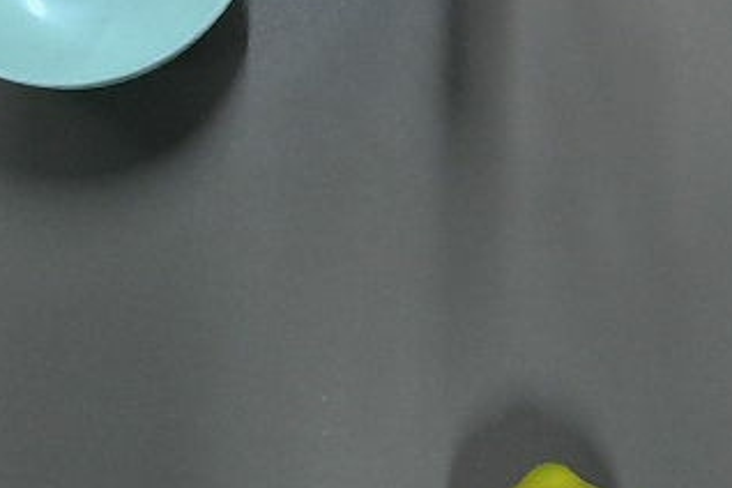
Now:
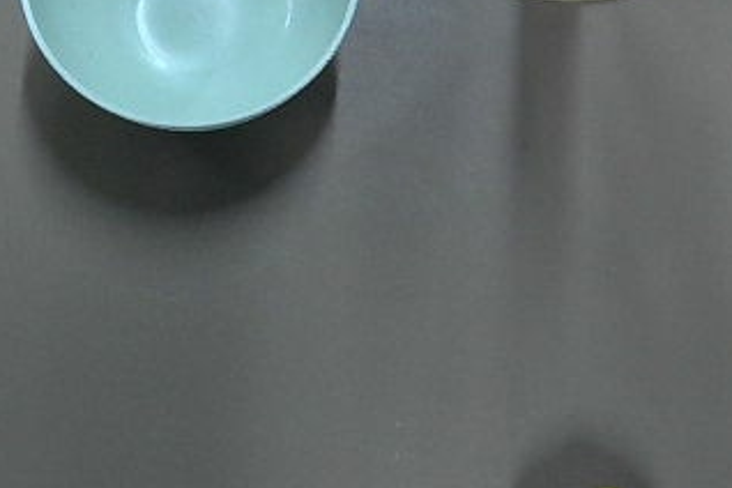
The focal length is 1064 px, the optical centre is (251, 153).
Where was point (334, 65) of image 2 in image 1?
[242, 6]
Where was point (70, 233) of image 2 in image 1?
out of view
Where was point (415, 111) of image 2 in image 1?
[336, 54]
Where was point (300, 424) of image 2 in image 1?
[219, 404]
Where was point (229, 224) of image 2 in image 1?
[134, 188]
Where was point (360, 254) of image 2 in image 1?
[279, 215]
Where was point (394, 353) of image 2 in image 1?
[320, 322]
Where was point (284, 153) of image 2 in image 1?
[192, 106]
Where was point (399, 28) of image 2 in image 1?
out of view
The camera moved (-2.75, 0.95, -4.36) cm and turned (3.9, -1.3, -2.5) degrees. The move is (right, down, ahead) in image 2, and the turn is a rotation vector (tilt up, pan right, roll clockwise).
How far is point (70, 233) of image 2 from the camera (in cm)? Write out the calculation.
In image 1: out of view, so can't triangulate
Estimated depth: about 44.7 cm
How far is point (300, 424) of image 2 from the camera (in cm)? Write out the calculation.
In image 1: (219, 404)
Lens distortion: small
Without the rotation = (219, 404) rotated by (-3.9, 1.3, 2.5) degrees = (230, 480)
Shift in x = 230 - 300 = -70 px
Pixels from centre = 230 - 251 = -21 px
Depth = (focal length * move right - pixels from centre * move ahead) / shift = (1064 * (-2.75) - (-21) * (-4.36)) / (-70) = (-2926 - 91.56) / (-70) = -3017.56 / (-70) = 43.1 cm
